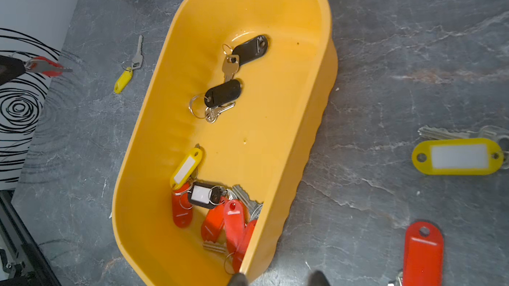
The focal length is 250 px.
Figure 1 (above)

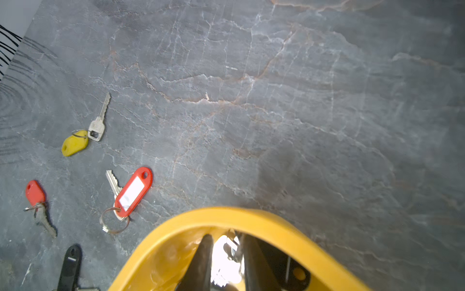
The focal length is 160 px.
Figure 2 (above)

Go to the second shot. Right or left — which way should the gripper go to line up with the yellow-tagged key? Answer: Left
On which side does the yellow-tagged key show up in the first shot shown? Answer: Right
